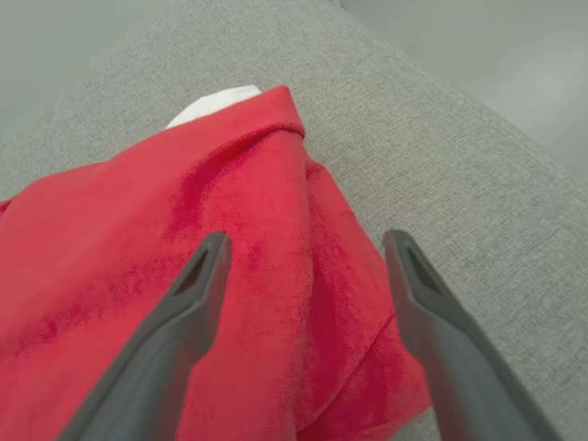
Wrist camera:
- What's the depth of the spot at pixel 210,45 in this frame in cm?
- 22.7 cm
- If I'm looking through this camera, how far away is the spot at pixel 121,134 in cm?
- 21.4 cm
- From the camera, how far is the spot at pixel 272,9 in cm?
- 22.6 cm
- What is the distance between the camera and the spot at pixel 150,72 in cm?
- 23.0 cm
